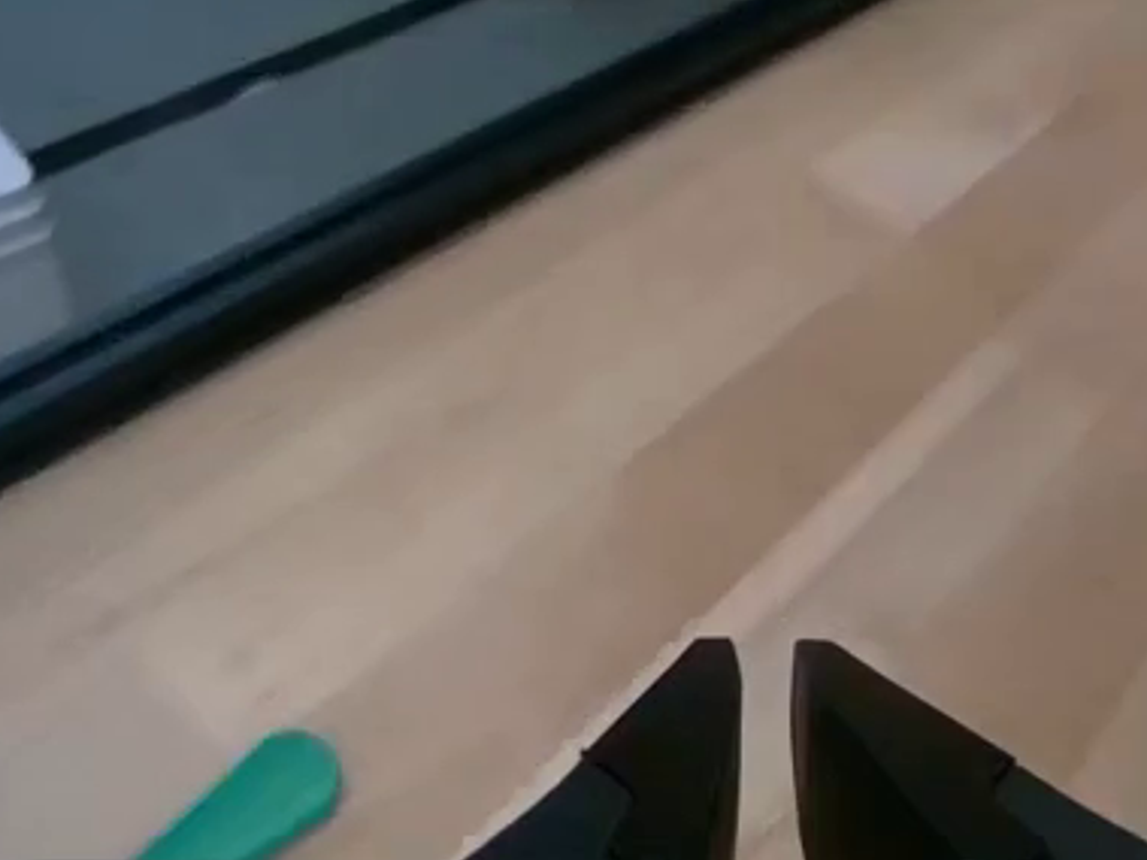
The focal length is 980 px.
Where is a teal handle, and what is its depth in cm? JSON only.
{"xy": [273, 797], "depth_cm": 20.5}
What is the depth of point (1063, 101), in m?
0.424
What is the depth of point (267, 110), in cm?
169.4
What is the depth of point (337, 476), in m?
0.258
